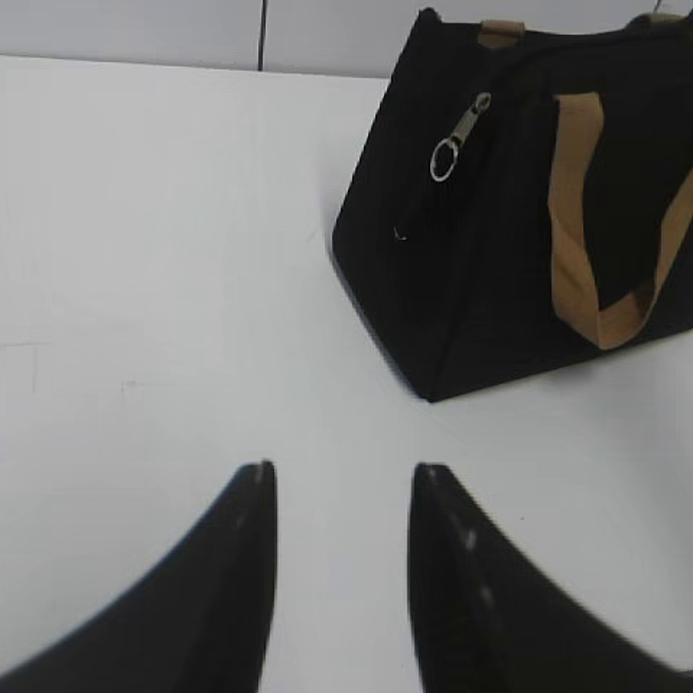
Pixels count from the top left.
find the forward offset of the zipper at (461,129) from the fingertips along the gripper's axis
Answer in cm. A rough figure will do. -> 25 cm
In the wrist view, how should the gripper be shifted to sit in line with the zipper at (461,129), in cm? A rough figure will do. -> 6 cm to the right, 4 cm up
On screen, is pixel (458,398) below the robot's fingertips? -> no
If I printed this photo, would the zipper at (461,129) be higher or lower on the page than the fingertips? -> higher
